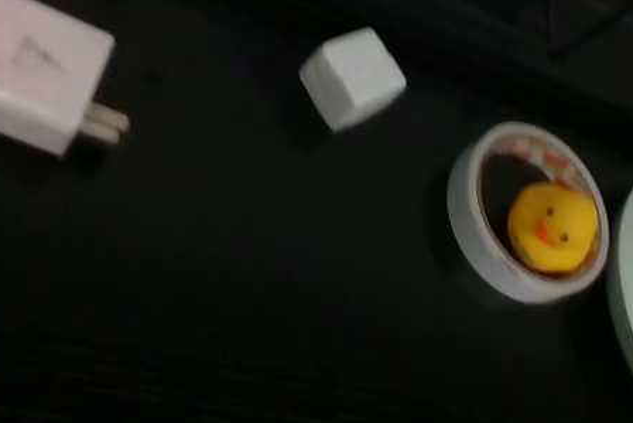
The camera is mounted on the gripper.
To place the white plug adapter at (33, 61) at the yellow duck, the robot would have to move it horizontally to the right in the image.
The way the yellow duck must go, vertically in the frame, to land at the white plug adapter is up.
